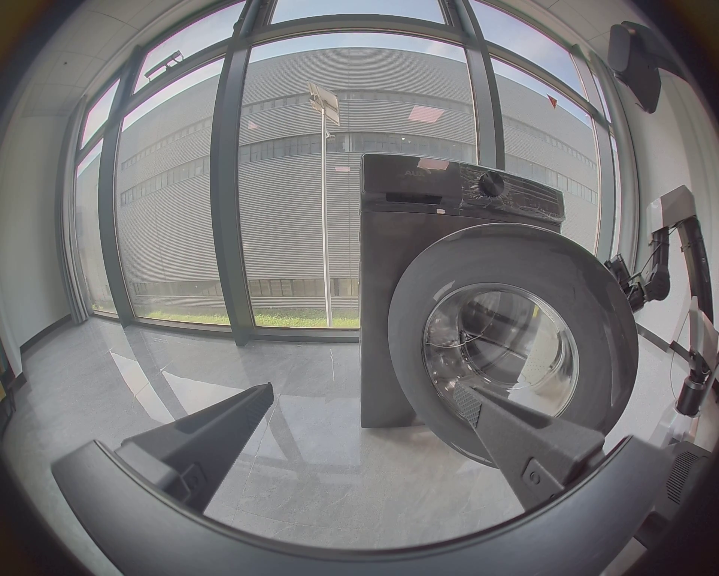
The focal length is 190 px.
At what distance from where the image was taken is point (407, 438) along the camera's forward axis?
1.879ft

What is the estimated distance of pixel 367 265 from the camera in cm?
42.2

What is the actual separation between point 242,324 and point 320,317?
1.626 feet

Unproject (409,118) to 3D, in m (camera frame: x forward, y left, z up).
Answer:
(0.830, -0.270, 0.921)

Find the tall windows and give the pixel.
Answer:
(293,188)

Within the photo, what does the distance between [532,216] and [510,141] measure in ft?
3.088

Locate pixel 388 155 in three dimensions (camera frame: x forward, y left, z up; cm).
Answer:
(35.1, -6.1, 27.3)

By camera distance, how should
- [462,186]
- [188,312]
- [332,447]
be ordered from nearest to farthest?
1. [462,186]
2. [332,447]
3. [188,312]

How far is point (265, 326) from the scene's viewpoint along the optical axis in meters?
1.212

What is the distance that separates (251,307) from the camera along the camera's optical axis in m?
1.166

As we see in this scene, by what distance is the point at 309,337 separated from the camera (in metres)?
1.151

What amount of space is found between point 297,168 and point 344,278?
2.201ft

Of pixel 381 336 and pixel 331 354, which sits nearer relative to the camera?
pixel 381 336

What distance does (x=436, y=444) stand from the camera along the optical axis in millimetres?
533

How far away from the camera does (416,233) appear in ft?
1.303

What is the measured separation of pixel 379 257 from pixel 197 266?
130.8cm

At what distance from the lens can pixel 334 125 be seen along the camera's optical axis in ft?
2.772

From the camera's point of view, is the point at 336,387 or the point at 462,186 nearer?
the point at 462,186
